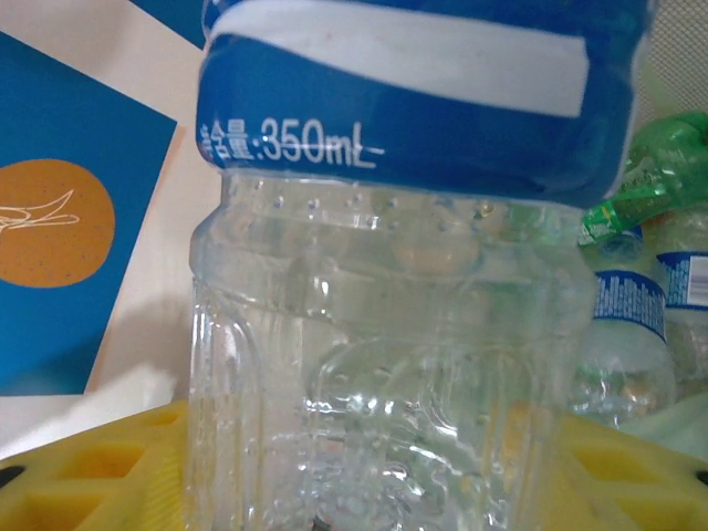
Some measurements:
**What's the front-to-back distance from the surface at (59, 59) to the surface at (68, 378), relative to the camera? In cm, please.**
9.8 centimeters

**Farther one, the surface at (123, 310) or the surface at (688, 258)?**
the surface at (123, 310)

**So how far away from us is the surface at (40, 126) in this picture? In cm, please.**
49.8 centimeters

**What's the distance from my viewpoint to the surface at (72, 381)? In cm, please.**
60.0 centimeters

